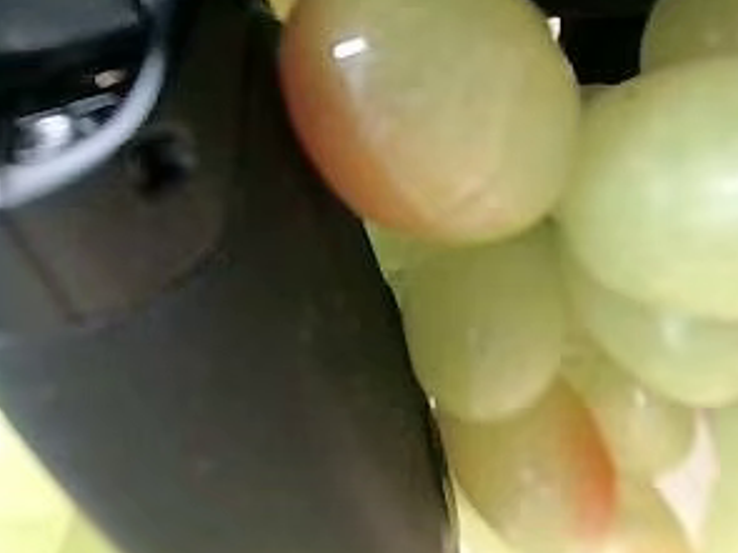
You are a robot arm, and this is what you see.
- How far away from the viewer does pixel [716, 63] sit?
- 66 mm.
- How far away does pixel [246, 178] sit from the point where this was shot?
- 61 mm.
- Checking: how far is pixel [106, 464] from my camera right now?
- 73 mm.
- Please report the distance between the lens and pixel [206, 419].
- 70 mm.
- Work out how far pixel [288, 331] is from pixel [106, 464].
- 22 mm.
- Guess how far pixel [206, 276] is from the lens.
- 61 mm.
- From the viewpoint of this shot, is pixel [288, 331] under 100 mm away? Reply YES or NO.
- YES.
